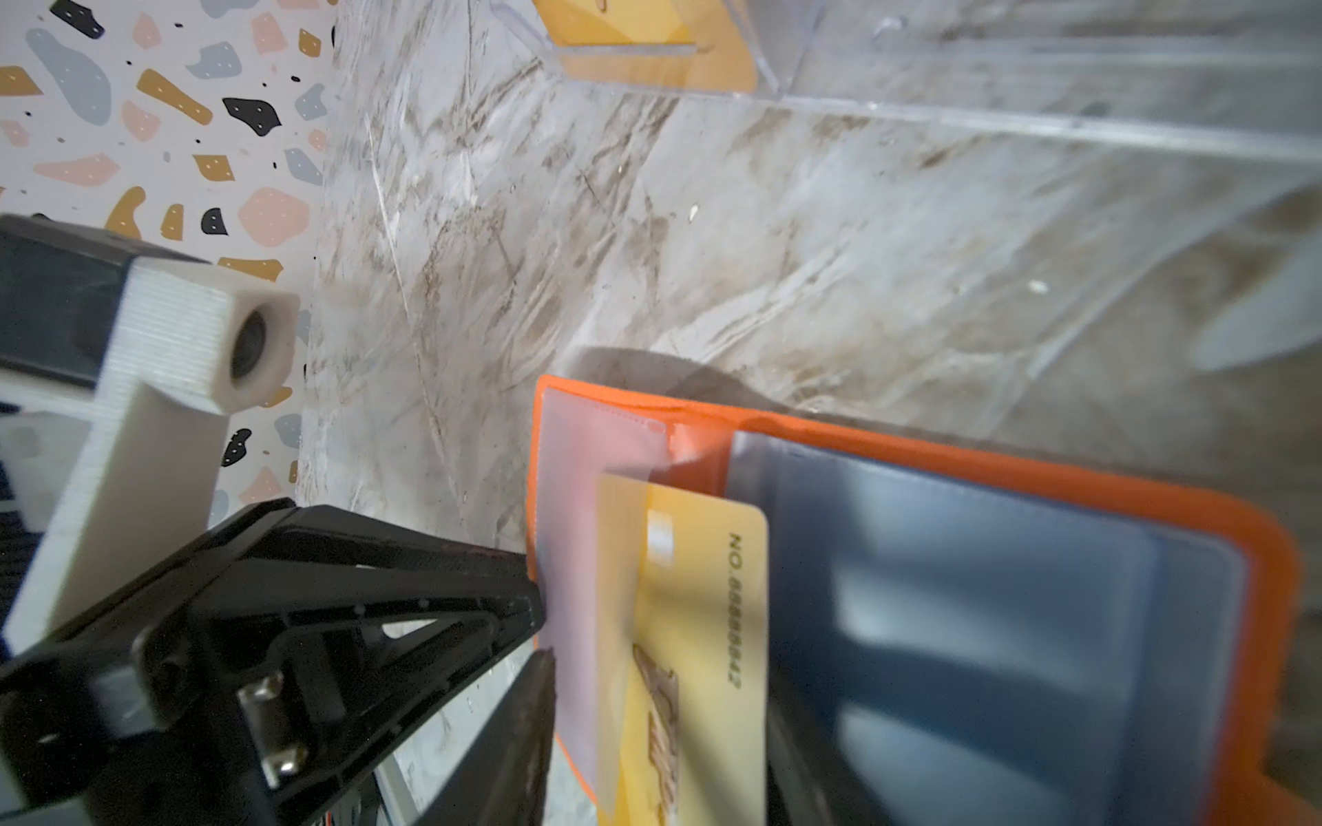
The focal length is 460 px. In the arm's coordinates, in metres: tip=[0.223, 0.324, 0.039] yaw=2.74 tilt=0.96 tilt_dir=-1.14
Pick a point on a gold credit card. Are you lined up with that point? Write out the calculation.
Gold credit card: pixel (687, 572)
Spot straight below the gripper: (657, 670)
Offset right in the picture ≈ 0.010 m
Offset up in the picture ≈ 0.020 m
Picture right, in the arm's axes = (cos(yaw), sin(yaw)) = (cos(2.74), sin(2.74)) = (-0.920, 0.391)
Picture up, in the arm's axes = (-sin(yaw), cos(yaw)) = (-0.391, -0.920)
Move = offset right × picture right + offset up × picture up = 0.010 × (-0.920, 0.391) + 0.020 × (-0.391, -0.920) = (-0.017, -0.014) m
New position = tip + move = (0.223, 0.324) + (-0.017, -0.014) = (0.206, 0.310) m
Length of the move = √((-0.017)² + (-0.014)²) = 0.022 m
Lined up (within 0.02 m)? 0.022 ≥ 0.02, so no
